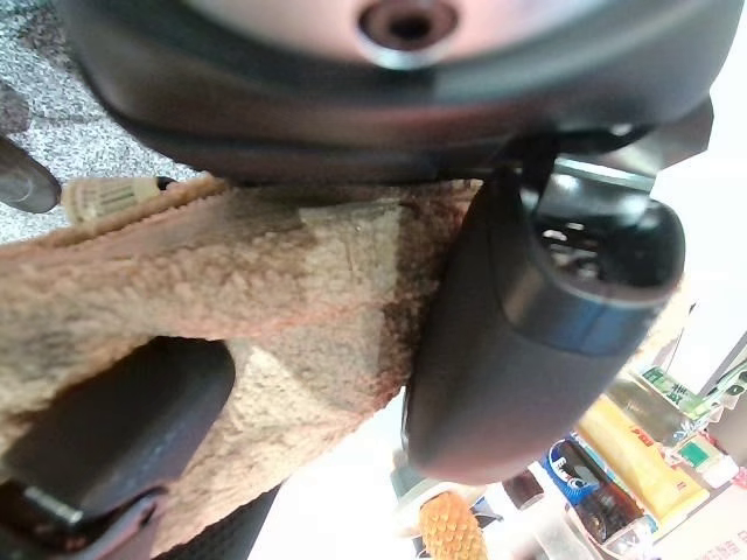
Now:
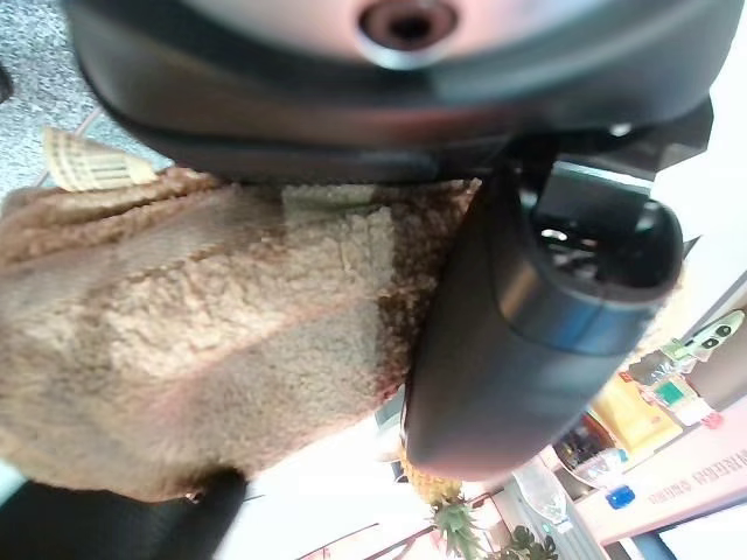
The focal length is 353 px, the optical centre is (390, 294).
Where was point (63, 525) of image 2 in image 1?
out of view
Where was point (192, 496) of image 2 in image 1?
out of view
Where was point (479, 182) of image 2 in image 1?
on the gripper
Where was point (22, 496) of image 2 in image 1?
out of view
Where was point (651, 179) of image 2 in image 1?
on the gripper
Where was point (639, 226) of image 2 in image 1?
on the gripper
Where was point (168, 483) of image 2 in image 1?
out of view
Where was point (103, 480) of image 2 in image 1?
out of view
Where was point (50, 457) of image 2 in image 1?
out of view
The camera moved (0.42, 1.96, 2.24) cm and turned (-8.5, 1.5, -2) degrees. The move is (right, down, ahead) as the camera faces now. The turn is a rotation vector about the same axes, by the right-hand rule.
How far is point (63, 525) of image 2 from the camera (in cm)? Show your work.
Same point in image 1: out of view, so can't triangulate
Estimated depth ~ 7.7 cm
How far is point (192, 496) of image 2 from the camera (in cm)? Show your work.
Same point in image 1: out of view, so can't triangulate
Estimated depth ~ 8.6 cm
